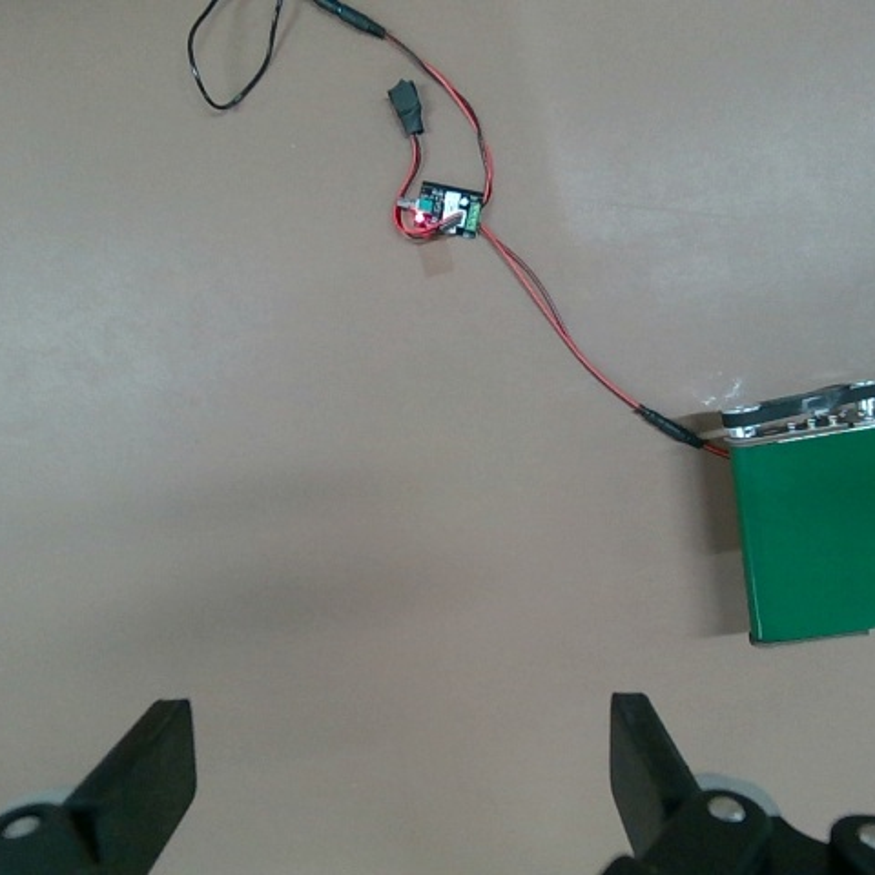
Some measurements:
Query: Figure out the distance from the fingertips to the small circuit board @ (449, 212). Measure in centimeters.
Result: 44.9 cm
